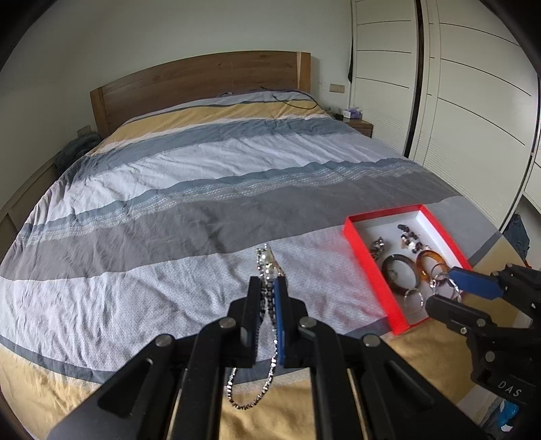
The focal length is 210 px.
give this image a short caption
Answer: Robot gripper and beaded strand over a bed
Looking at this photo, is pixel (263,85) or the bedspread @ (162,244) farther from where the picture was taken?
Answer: It's pixel (263,85).
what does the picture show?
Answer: It shows a robot gripper at a striped bed, with a beaded strand near its tips and a red-rimmed box of jewelry-like items to the right.
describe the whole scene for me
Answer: A bedroom with a large bed that has a wooden headboard and a striped grey, white and yellow cover. A red-rimmed box with a white inside sits on the bed holding bracelet-like rings and beaded items, and the gripper's dark jaws are at the bottom, with a beaded strand by their tips. White panelled doors are at the right, with another dark robotic part in front of them.
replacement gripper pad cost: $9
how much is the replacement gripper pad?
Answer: $9
